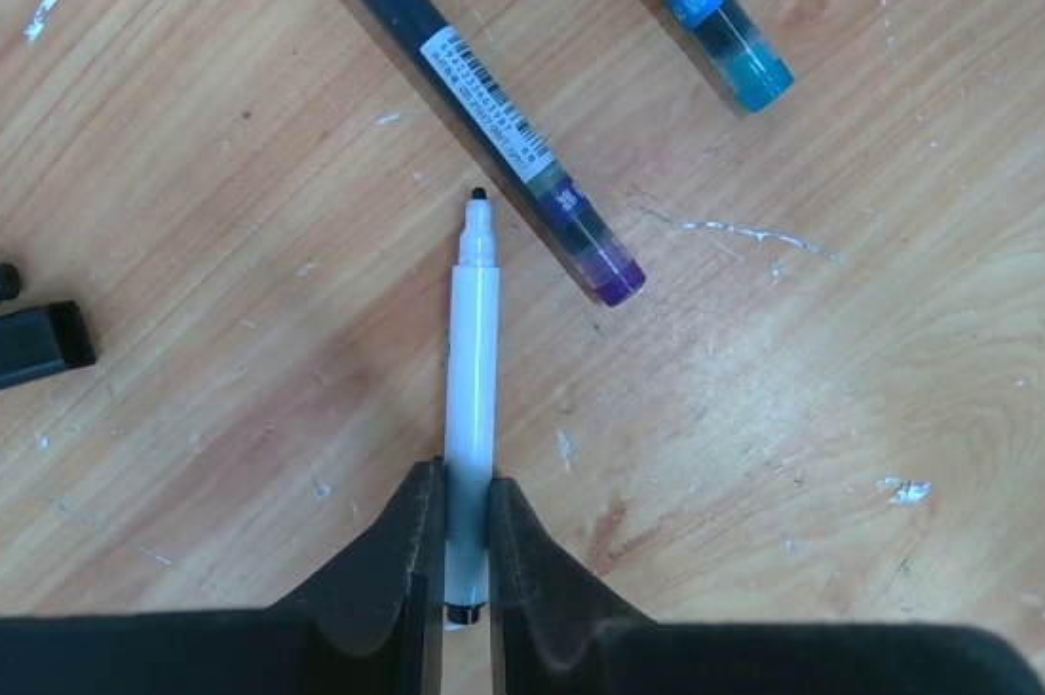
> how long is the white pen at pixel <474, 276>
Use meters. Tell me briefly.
0.085 metres or so.
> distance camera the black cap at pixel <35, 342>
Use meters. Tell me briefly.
Estimated at 0.133 metres.
